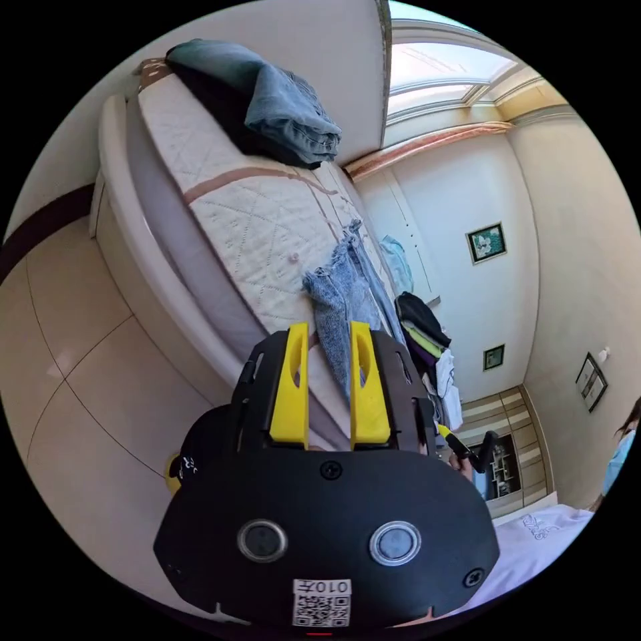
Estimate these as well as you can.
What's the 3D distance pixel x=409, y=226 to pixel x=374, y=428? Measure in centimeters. About 324.8 cm.
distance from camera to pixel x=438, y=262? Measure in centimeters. Around 268.3 cm.
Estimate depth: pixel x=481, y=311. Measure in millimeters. Depth: 2842 mm.
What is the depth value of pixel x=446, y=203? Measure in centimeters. Estimated at 212.2 cm.
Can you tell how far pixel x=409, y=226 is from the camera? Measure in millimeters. Estimated at 2523 mm.
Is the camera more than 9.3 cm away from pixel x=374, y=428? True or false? false
